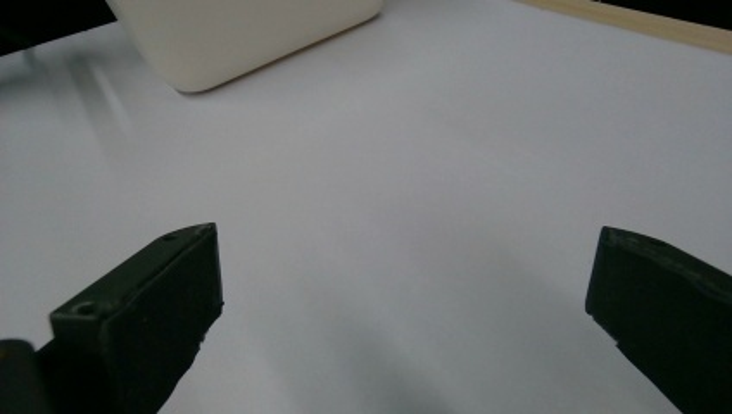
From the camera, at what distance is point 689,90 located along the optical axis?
0.259 m

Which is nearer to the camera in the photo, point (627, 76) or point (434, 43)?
point (627, 76)

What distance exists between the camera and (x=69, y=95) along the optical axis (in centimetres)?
37.1

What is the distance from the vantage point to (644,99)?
0.258 m

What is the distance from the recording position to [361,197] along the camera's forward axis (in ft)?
0.746

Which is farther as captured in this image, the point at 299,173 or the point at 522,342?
the point at 299,173

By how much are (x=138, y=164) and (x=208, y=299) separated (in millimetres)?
247

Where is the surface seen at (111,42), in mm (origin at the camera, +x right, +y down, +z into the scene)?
(-315, -205, 462)

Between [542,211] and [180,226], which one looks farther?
[180,226]

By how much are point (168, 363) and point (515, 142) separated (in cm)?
23.3

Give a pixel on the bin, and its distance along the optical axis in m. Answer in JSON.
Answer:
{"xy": [233, 33], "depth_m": 0.319}

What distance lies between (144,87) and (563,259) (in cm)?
39.1

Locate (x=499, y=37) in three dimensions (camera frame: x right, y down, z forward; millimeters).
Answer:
(125, -158, 347)

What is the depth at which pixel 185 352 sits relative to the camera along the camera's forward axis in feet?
0.240

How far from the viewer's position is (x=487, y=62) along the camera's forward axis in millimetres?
318

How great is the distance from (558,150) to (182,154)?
26.4cm

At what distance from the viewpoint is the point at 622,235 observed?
0.078 meters

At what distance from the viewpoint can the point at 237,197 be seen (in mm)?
242
